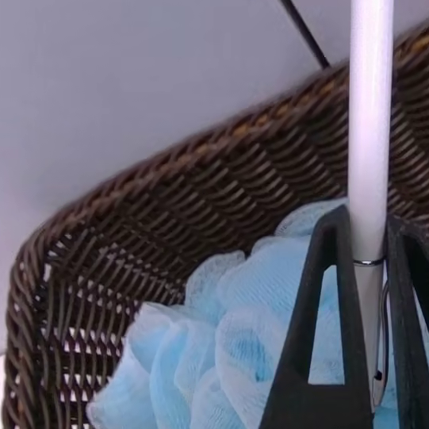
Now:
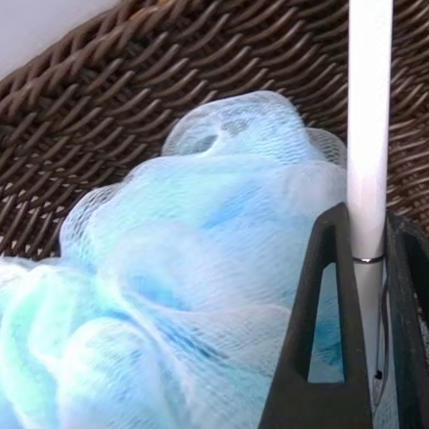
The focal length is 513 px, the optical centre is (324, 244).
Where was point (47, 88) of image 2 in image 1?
[164, 179]
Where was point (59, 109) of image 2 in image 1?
[169, 193]
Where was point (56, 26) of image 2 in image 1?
[177, 133]
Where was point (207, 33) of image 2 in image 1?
[291, 146]
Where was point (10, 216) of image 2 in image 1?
[116, 272]
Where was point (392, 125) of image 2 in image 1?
[423, 215]
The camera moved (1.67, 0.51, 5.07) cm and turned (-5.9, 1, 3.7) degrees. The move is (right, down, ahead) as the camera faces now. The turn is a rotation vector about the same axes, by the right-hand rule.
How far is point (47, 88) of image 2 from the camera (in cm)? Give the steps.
In image 1: (164, 179)
Lens distortion: small
With the camera's turn undone = (164, 179) rotated by (5.9, -1, -3.7) degrees = (146, 135)
Shift in x = 146 - 47 = 99 px
Pixels from centre = 146 - 324 = -178 px
Depth = (focal length * move right - pixels from centre * move ahead) / shift = (513 * 1.67 - (-178) * 5.07) / 99 = (856.71 - (-902.46)) / 99 = 1759.17 / 99 = 17.8 cm
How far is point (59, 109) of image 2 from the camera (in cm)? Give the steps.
In image 1: (169, 193)
Lens distortion: small
With the camera's turn undone = (169, 193) rotated by (5.9, -1, -3.7) degrees = (152, 149)
Shift in x = 152 - 59 = 93 px
Pixels from centre = 152 - 324 = -172 px
Depth = (focal length * move right - pixels from centre * move ahead) / shift = (513 * 1.67 - (-172) * 5.07) / 93 = (856.71 - (-872.04)) / 93 = 1728.75 / 93 = 18.6 cm
